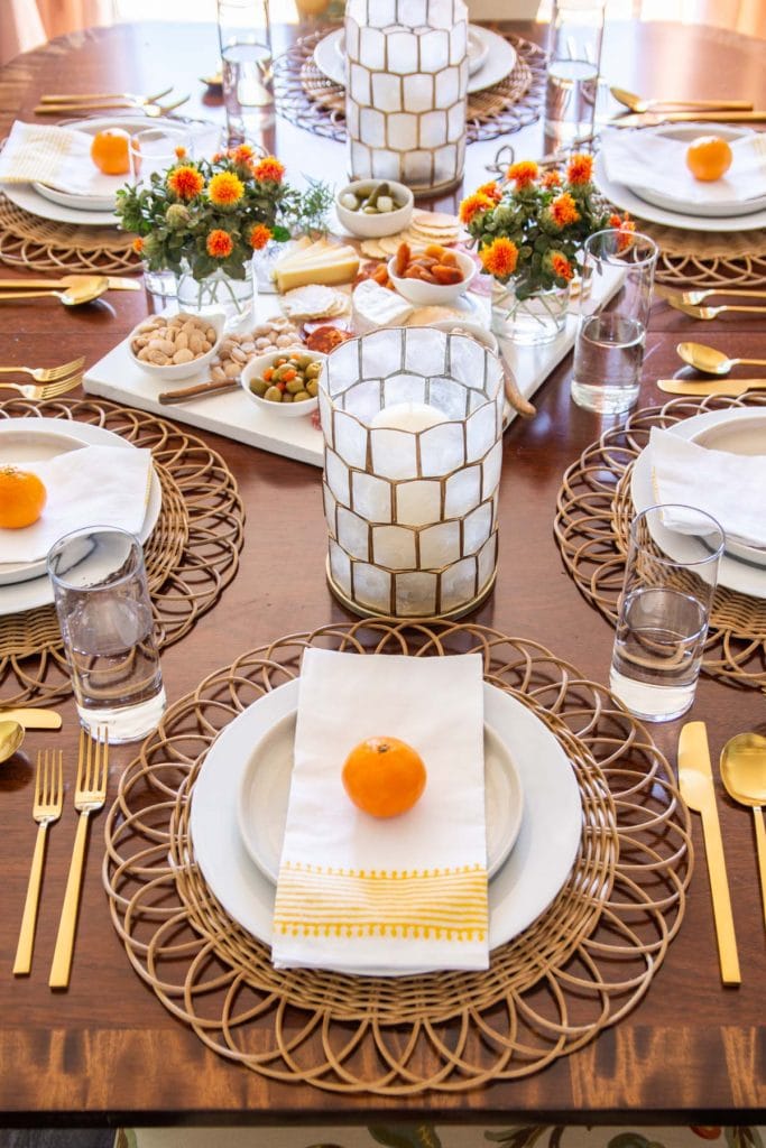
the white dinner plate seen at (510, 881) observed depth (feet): 4.0
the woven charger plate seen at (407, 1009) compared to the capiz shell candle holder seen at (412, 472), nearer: woven charger plate
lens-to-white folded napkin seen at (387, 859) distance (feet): 4.0
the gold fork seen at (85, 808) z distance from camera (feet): 4.2
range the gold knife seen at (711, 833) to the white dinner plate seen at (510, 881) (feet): 0.5
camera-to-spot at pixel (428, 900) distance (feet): 3.9
